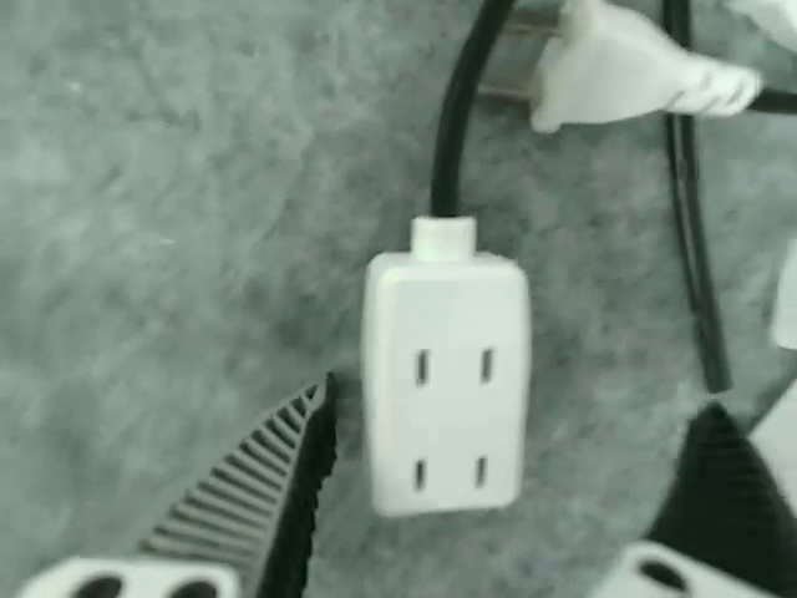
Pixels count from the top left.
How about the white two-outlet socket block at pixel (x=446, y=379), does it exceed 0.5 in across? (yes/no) yes
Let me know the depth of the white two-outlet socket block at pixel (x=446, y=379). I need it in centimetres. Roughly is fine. around 10 cm
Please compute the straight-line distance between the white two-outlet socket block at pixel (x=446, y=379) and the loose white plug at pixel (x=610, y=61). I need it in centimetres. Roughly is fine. around 7 cm
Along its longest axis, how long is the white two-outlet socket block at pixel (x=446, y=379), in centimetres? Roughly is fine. around 6 cm
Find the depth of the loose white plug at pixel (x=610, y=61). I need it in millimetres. around 106 mm
